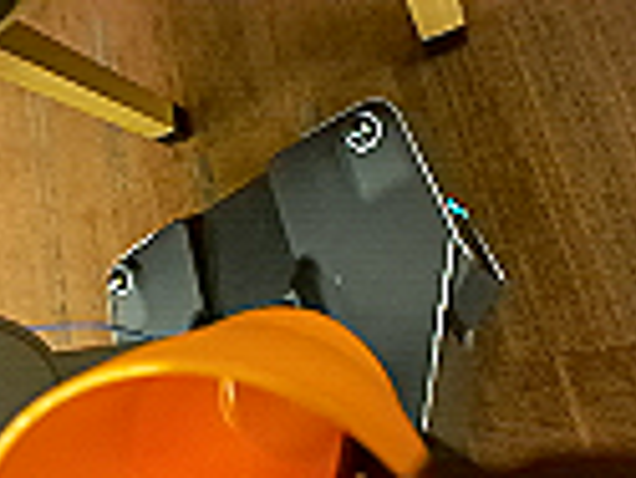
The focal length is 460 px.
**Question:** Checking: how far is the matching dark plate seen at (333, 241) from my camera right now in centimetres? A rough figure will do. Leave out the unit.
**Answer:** 65

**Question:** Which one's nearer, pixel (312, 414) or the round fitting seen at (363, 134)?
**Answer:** pixel (312, 414)

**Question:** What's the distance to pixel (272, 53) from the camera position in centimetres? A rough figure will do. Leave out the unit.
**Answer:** 108

